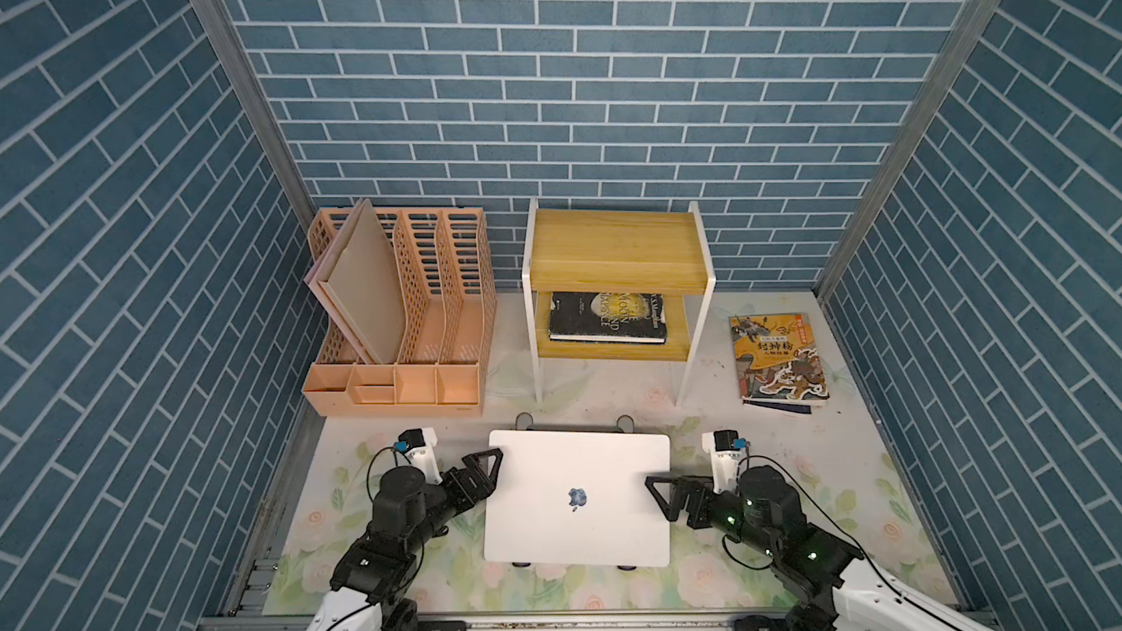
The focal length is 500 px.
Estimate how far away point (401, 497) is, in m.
0.62
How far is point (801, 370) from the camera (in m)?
1.05
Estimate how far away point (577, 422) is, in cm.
101.0
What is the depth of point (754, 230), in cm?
113.5
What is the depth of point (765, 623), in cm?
77.2
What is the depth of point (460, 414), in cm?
99.8
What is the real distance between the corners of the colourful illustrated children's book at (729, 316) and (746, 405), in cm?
23.3
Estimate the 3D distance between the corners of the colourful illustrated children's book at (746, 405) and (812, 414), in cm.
13.2
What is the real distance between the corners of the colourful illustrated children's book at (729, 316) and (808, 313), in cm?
17.4
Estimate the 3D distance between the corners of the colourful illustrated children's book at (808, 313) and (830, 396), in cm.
21.2
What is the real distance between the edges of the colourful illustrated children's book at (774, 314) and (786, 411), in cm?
23.7
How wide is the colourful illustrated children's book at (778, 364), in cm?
18.3
